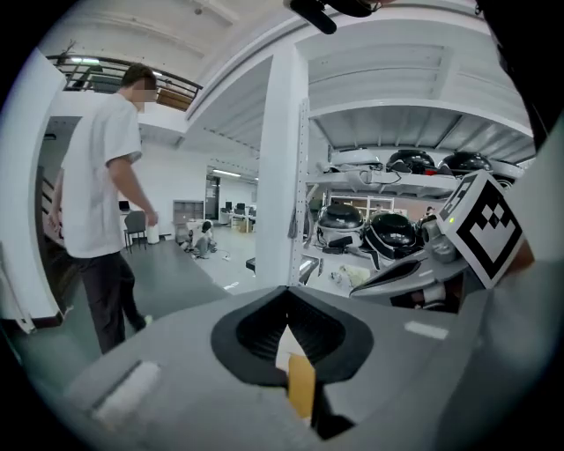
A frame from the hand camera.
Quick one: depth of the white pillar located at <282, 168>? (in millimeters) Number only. 713
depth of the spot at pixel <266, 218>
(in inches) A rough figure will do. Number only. 31
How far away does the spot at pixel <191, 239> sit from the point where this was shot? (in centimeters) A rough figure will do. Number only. 259
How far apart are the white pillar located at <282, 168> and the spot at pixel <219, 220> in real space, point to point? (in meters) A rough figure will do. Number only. 4.83
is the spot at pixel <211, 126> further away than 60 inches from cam Yes
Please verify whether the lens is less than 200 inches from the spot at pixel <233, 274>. Yes
